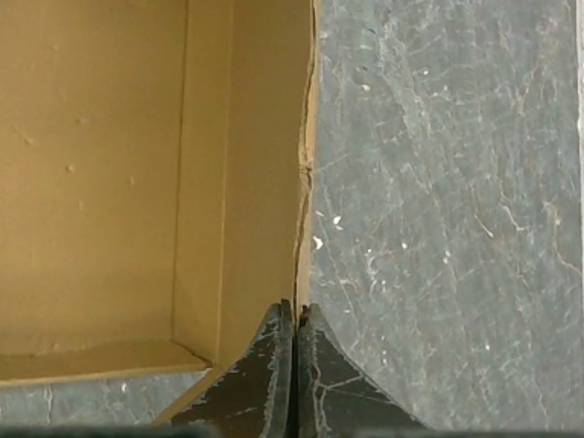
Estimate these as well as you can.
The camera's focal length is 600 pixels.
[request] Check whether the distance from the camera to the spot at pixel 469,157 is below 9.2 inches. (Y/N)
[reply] N
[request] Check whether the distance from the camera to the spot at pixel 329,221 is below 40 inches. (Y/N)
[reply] Y
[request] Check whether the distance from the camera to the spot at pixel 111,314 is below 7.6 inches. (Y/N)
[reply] N
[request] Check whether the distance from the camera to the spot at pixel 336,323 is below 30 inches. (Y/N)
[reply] Y
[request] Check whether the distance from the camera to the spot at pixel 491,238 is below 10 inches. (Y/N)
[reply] N
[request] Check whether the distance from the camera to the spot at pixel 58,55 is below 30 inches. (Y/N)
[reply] Y
